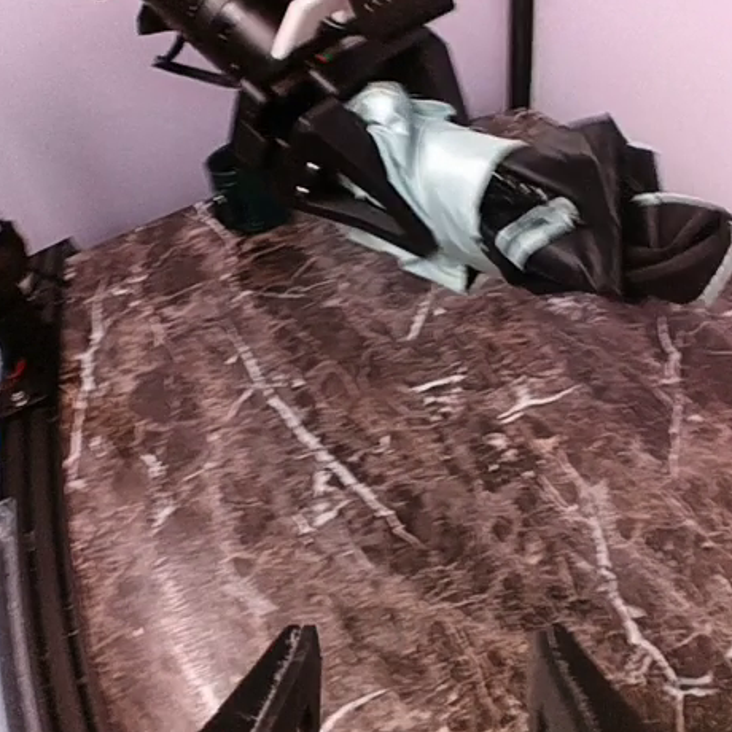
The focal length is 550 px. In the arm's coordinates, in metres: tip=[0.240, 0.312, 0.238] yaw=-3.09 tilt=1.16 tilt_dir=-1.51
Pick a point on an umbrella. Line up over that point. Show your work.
Umbrella: pixel (444, 169)
Where the gripper would land: (436, 729)
Gap right in the image ≈ 0.008 m
Gap up in the image ≈ 0.166 m
Image right, in the arm's axes = (cos(yaw), sin(yaw)) = (cos(-3.09), sin(-3.09)) = (-0.999, -0.052)
Image up, in the arm's axes = (-sin(yaw), cos(yaw)) = (0.052, -0.999)
Move = gap right × image right + gap up × image up = 0.008 × (-0.999, -0.052) + 0.166 × (0.052, -0.999) = (0.001, -0.166) m
Goal = tip + move = (0.240, 0.312) + (0.001, -0.166) = (0.241, 0.146) m
Distance to move = √(0.001² + (-0.166)²) = 0.166 m
Lined up before moving (within 0.02 m)? 0.166 ≥ 0.02, so no
